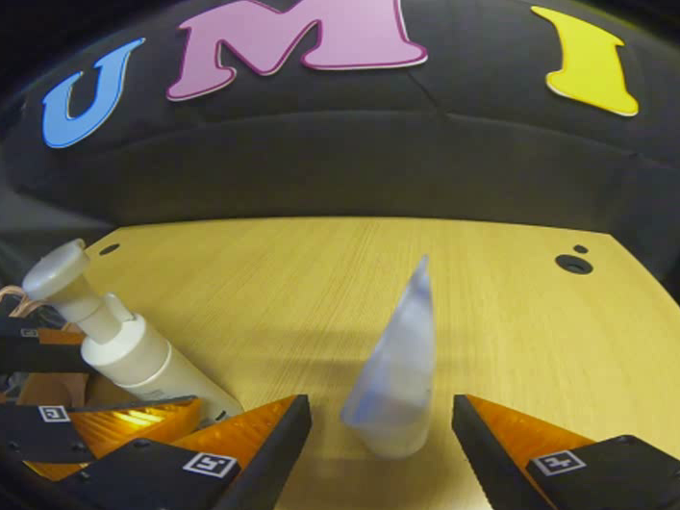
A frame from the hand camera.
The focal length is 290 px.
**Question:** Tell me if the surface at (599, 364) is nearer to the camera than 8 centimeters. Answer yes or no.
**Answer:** No

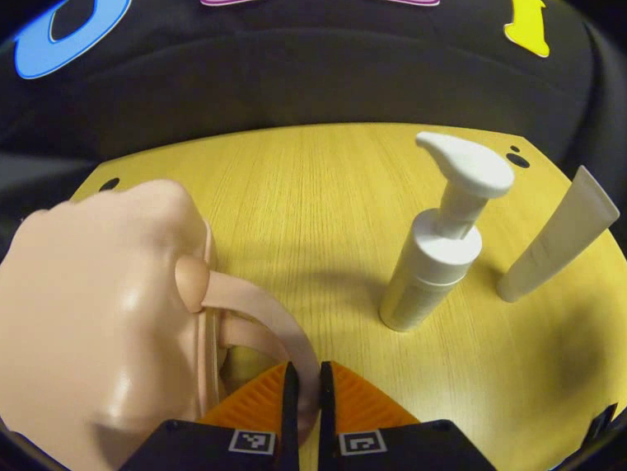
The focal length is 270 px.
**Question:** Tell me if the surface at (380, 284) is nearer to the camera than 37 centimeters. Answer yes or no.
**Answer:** Yes

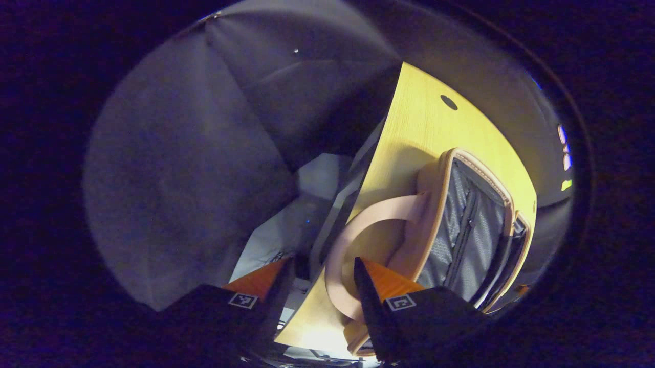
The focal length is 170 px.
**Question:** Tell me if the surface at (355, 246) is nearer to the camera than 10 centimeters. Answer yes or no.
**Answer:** No

